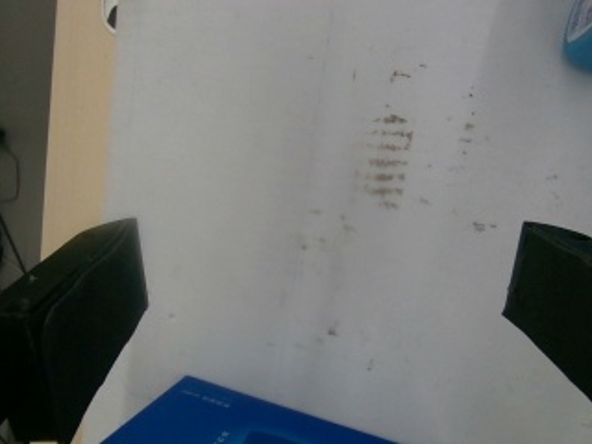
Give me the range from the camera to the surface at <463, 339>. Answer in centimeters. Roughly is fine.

31

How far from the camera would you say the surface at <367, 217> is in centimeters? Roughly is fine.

32

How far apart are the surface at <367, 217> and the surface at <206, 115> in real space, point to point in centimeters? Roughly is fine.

17

